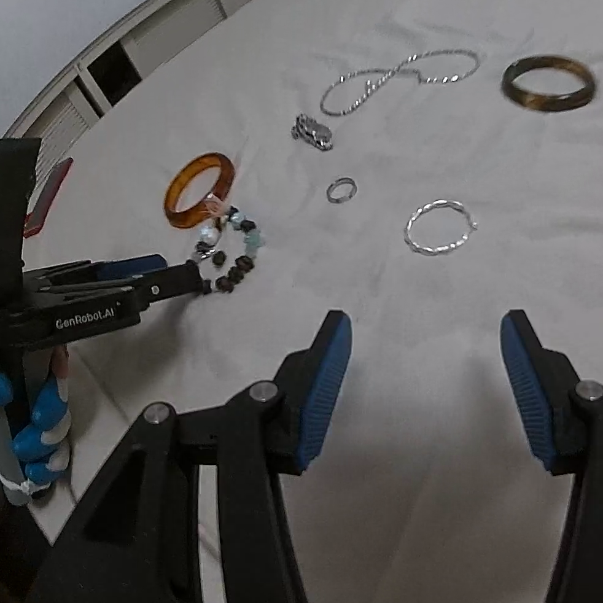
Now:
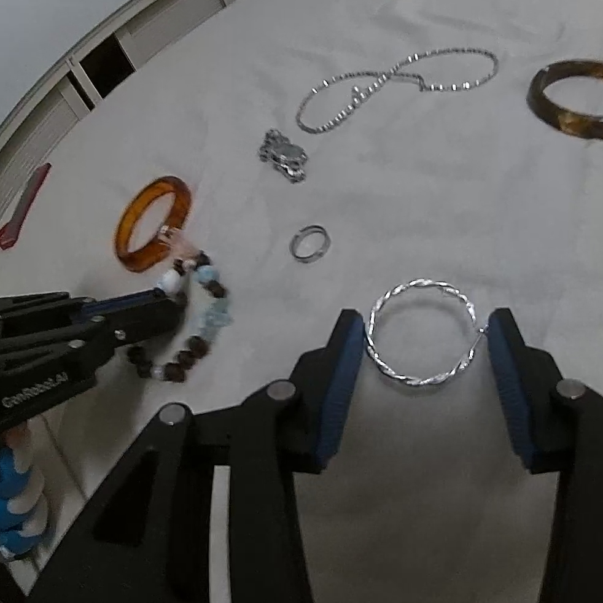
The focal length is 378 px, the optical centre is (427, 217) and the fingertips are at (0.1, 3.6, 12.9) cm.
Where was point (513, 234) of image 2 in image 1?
[487, 175]
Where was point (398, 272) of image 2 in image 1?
[410, 203]
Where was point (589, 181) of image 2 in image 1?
[544, 140]
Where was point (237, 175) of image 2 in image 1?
[275, 150]
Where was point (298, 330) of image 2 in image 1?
[337, 247]
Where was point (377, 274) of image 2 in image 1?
[394, 205]
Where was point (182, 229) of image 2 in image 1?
[229, 190]
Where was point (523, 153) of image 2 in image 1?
[496, 124]
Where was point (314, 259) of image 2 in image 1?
[346, 200]
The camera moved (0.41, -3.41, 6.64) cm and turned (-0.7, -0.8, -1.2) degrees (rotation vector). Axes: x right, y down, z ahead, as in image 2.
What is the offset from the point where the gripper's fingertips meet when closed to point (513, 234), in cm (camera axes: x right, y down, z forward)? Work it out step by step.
Match in image 1: (487, 175)
Lens distortion: small
With the camera's turn undone = (487, 175) rotated by (0.7, 0.8, 1.2) degrees = (493, 172)
Parallax in y = 172 - 234 = -62 px
Pixels from centre = 172 - 217 = -45 px
Depth = (focal length × move down - pixels from centre × move ahead) / parallax = (378 × (-3.41) - (-45) × 6.64) / (-62) = (-1288.98 - (-298.8)) / (-62) = -990.18 / (-62) = 16.0 cm
Right of the camera = (x - centre x) × depth / focal length = (513 - 427) × 16.0 / 378 = 3.6 cm
Down from the camera = (y - centre y) × depth / focal length = (234 - 217) × 16.0 / 378 = 0.7 cm
From the fingertips = (right, down, depth) - fingertips = (3.6, 0.7, 16.0) - (0.1, 3.6, 12.9) = (3.5, -2.9, 3.1) cm
Between the fingers? no
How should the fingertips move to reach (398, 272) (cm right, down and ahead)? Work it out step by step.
Match in image 1: (410, 203)
Lens distortion: small
With the camera's turn undone = (410, 203) rotated by (0.7, 0.8, 1.2) degrees = (416, 198)
Parallax in y = 198 - 272 = -74 px
Pixels from centre = 198 - 217 = -19 px
Depth = (focal length × move down - pixels from centre × move ahead) / parallax = (378 × (-3.41) - (-19) × 6.64) / (-74) = (-1288.98 - (-126.16)) / (-74) = -1162.82 / (-74) = 15.7 cm
Right of the camera = (x - centre x) × depth / focal length = (398 - 427) × 15.7 / 378 = -1.2 cm
Down from the camera = (y - centre y) × depth / focal length = (272 - 217) × 15.7 / 378 = 2.3 cm
From the fingertips = (right, down, depth) - fingertips = (-1.2, 2.3, 15.7) - (0.1, 3.6, 12.9) = (-1.3, -1.3, 2.8) cm
Between the fingers? no
